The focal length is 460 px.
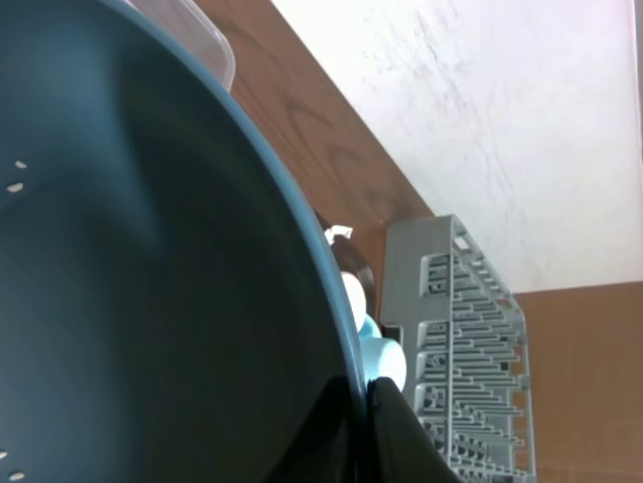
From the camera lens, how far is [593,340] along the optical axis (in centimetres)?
103.6

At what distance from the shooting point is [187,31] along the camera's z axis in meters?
0.288

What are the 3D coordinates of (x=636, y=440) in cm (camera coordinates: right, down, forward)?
(66.9, 42.2, 91.7)

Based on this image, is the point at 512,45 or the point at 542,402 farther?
the point at 542,402

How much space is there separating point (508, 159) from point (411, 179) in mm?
163

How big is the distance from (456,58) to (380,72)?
97 mm

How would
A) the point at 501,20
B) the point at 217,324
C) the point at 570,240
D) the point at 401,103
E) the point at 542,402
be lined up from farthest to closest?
the point at 542,402, the point at 570,240, the point at 401,103, the point at 501,20, the point at 217,324

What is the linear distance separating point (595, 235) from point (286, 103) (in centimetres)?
68.6

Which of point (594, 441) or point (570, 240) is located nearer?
point (570, 240)

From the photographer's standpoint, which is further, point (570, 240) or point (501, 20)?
point (570, 240)

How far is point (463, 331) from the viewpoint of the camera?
2.558ft

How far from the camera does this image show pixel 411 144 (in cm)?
70.0

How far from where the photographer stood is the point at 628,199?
29.44 inches

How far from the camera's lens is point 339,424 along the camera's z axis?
0.071m

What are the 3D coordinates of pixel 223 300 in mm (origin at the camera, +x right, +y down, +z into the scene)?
(-29, 17, 137)

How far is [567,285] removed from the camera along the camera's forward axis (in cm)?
106.8

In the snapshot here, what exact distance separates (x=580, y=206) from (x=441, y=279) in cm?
36.4

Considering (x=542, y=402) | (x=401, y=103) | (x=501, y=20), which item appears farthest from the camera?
(x=542, y=402)

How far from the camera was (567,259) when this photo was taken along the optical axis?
0.954 metres

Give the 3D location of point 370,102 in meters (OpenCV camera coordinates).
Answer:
(0.070, -0.195, 0.635)

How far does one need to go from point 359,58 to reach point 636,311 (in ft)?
2.983

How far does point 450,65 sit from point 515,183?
10.95 inches

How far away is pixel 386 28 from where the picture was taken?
53.0 centimetres
